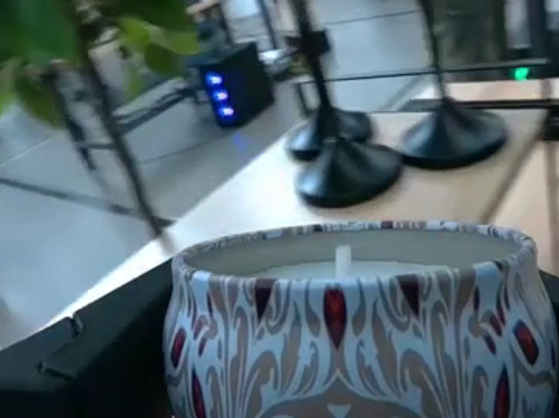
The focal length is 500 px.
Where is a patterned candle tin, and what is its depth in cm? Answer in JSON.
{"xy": [360, 344], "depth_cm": 6.2}
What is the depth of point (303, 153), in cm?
36.8
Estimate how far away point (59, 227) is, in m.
3.103
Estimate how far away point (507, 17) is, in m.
1.590
